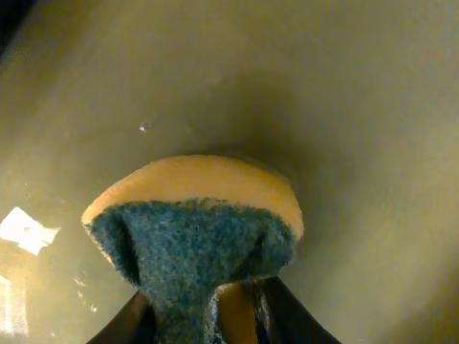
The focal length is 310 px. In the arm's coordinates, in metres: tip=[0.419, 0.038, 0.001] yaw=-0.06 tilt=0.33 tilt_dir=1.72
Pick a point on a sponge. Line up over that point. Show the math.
Sponge: at (192, 225)
Where the gripper would land: (213, 282)
Error right in the image ≈ -0.003 m
Error up in the image ≈ 0.026 m
Image right, in the arm's axes = (cos(yaw), sin(yaw)) = (cos(-0.06), sin(-0.06)) = (0.998, -0.060)
Image up, in the arm's axes = (-sin(yaw), cos(yaw)) = (0.060, 0.998)
Move = error right × image right + error up × image up = -0.003 × (0.998, -0.060) + 0.026 × (0.060, 0.998) = (-0.001, 0.026) m
Goal = tip + move = (0.419, 0.038) + (-0.001, 0.026) = (0.418, 0.064) m
Distance to move = √((-0.001)² + 0.026²) = 0.026 m
Lined up to begin with (within 0.02 m)? 0.026 ≥ 0.02, so no
